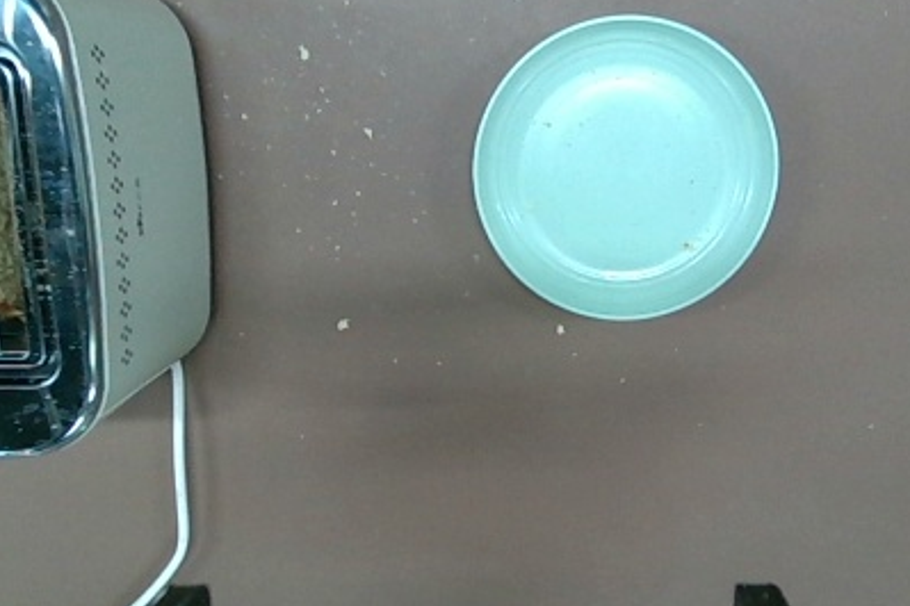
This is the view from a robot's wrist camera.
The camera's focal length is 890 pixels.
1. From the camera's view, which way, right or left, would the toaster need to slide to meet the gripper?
right
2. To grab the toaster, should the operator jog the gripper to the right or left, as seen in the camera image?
left
